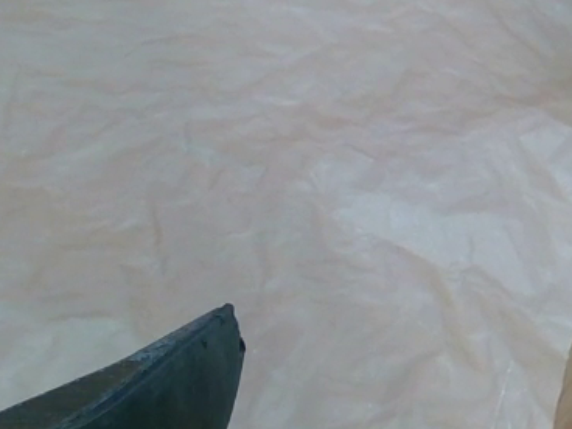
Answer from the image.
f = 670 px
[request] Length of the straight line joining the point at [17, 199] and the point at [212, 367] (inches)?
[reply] About 11.3 in
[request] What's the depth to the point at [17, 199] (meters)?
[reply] About 0.390 m
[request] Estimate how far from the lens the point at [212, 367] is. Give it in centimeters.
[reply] About 13.4 cm
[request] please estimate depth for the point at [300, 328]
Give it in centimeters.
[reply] About 37.5 cm
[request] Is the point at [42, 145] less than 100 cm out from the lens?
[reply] Yes
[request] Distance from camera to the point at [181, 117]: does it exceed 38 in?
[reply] No
